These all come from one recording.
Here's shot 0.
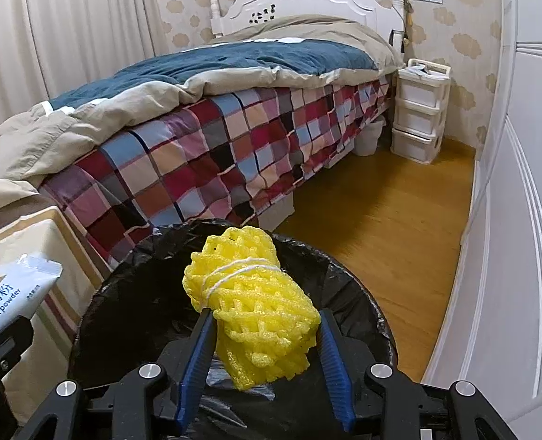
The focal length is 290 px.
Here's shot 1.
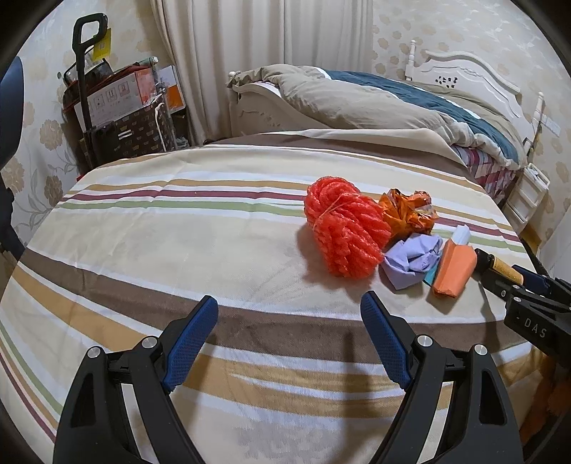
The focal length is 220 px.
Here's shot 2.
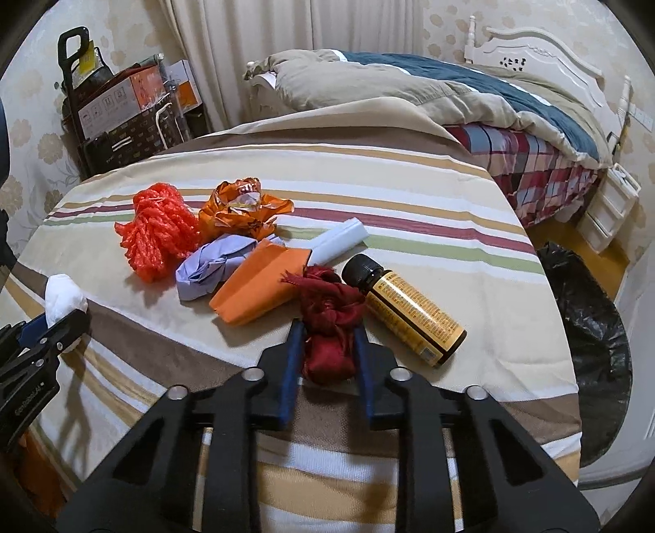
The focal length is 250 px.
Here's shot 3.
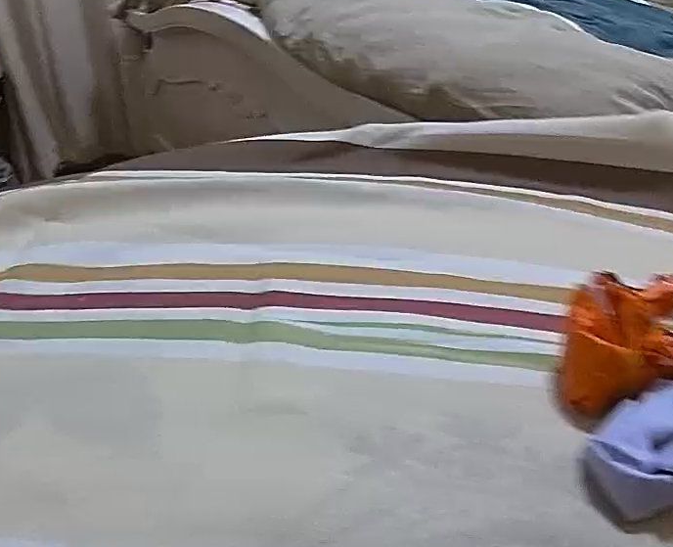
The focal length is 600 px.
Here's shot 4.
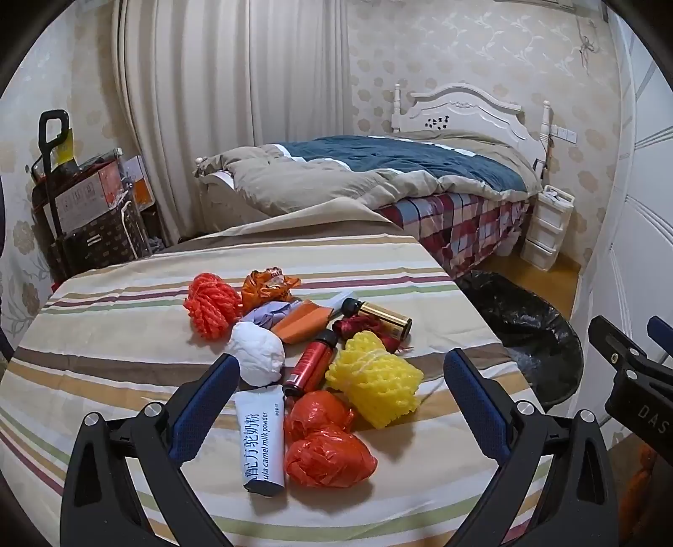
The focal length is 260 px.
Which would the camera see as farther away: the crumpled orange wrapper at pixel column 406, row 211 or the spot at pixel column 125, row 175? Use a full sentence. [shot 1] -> As for the crumpled orange wrapper at pixel column 406, row 211 and the spot at pixel column 125, row 175, the farther away is the spot at pixel column 125, row 175.
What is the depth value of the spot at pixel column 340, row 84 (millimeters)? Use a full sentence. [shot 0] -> Measured from the camera, the spot at pixel column 340, row 84 is 934mm away.
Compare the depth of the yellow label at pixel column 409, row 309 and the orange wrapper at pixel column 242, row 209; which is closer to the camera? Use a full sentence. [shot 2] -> Between the yellow label at pixel column 409, row 309 and the orange wrapper at pixel column 242, row 209, the one closer to the camera is the yellow label.
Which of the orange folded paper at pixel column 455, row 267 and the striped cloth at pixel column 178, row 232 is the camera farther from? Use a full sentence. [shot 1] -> As for the orange folded paper at pixel column 455, row 267 and the striped cloth at pixel column 178, row 232, the farther away is the striped cloth.
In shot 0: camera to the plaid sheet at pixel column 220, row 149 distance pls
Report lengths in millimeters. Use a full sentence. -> The camera is separated from the plaid sheet at pixel column 220, row 149 by 625mm.
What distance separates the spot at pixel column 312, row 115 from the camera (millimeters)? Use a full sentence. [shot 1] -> The photo places the spot at pixel column 312, row 115 at a depth of 483mm.
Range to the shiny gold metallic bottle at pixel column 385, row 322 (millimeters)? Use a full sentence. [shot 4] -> Measured from the camera, the shiny gold metallic bottle at pixel column 385, row 322 is 235mm away.
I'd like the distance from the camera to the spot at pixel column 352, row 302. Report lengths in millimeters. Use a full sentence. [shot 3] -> Seen from the camera, the spot at pixel column 352, row 302 lies at a depth of 232mm.
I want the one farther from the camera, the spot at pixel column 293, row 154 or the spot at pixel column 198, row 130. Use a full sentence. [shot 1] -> Of the spot at pixel column 293, row 154 and the spot at pixel column 198, row 130, the camera is farther from the spot at pixel column 198, row 130.
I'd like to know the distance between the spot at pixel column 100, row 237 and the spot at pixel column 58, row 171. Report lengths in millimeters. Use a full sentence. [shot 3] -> The straight-line distance between the spot at pixel column 100, row 237 and the spot at pixel column 58, row 171 is 1674mm.
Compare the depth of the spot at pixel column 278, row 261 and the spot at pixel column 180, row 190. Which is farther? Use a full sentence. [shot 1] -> Between the spot at pixel column 180, row 190 and the spot at pixel column 278, row 261, the one that lies farther from the camera is the spot at pixel column 180, row 190.
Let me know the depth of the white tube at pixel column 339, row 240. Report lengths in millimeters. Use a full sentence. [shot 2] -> The distance between the camera and the white tube at pixel column 339, row 240 comes out to 154mm.
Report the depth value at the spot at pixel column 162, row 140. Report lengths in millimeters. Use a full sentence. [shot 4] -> The range from the camera to the spot at pixel column 162, row 140 is 1281mm.
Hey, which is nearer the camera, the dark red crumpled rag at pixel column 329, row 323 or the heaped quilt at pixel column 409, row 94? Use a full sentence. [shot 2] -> Of the dark red crumpled rag at pixel column 329, row 323 and the heaped quilt at pixel column 409, row 94, the lower depth value goes to the dark red crumpled rag.
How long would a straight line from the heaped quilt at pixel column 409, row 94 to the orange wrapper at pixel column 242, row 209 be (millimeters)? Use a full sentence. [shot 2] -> In the real scene, the heaped quilt at pixel column 409, row 94 and the orange wrapper at pixel column 242, row 209 are separated by 331mm, point to point.
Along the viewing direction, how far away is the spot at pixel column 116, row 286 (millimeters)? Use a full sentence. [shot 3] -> The spot at pixel column 116, row 286 lies at roughly 239mm from the camera.
